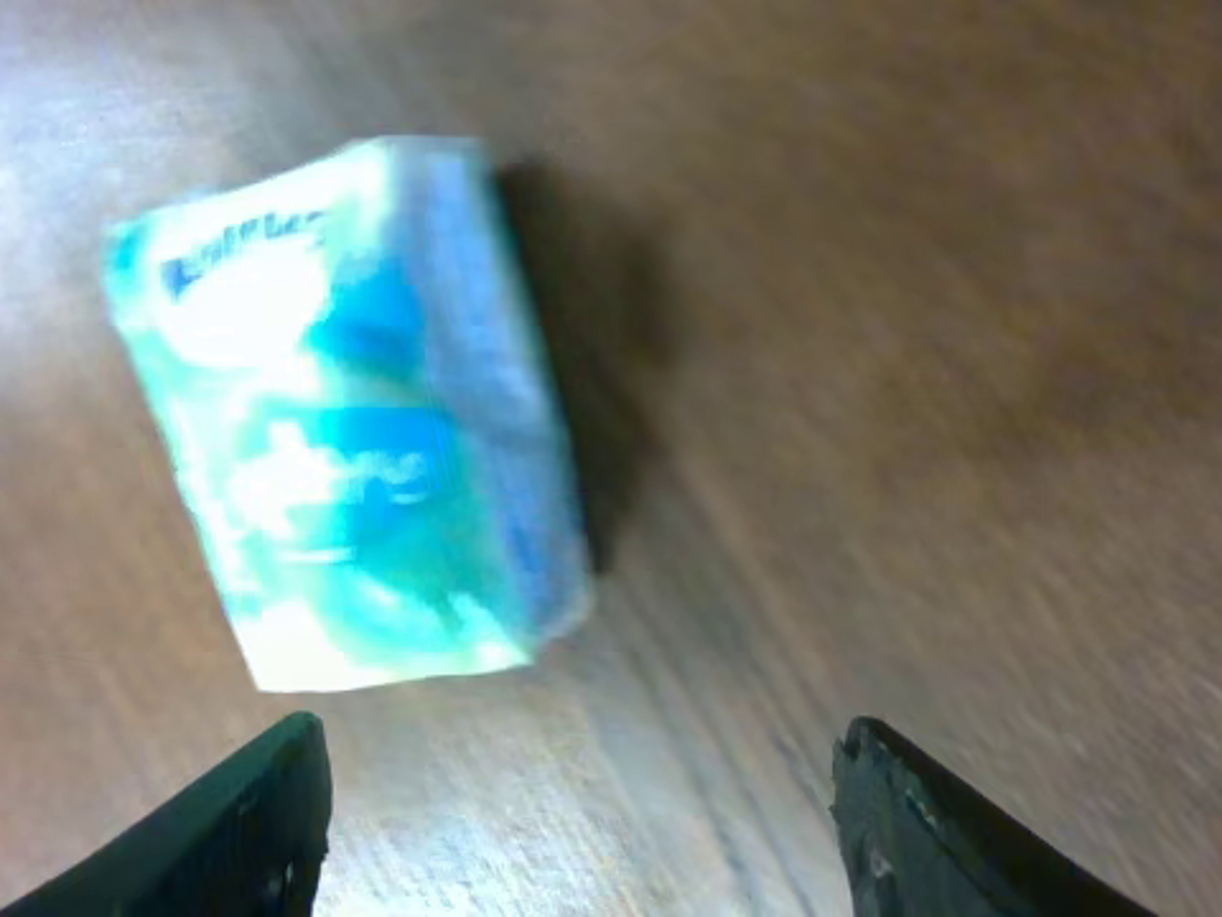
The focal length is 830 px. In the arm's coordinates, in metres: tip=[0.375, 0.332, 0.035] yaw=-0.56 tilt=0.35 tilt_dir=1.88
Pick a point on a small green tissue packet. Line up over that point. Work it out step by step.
Small green tissue packet: at (324, 319)
Going straight down, the gripper lands at: (654, 614)
Error right in the picture ≈ -0.038 m
Error up in the picture ≈ 0.049 m
Picture right, in the arm's axes = (cos(yaw), sin(yaw)) = (cos(-0.56), sin(-0.56)) = (0.847, -0.531)
Picture up, in the arm's axes = (-sin(yaw), cos(yaw)) = (0.531, 0.847)
Move = error right * picture right + error up * picture up = -0.038 * (0.847, -0.531) + 0.049 * (0.531, 0.847) = (-0.006, 0.062) m
New position = tip + move = (0.375, 0.332) + (-0.006, 0.062) = (0.369, 0.394) m
Length of the move = sqrt((-0.006)^2 + 0.062^2) = 0.062 m
Lined up before moving (within 0.02 m)? 0.062 >= 0.02, so no
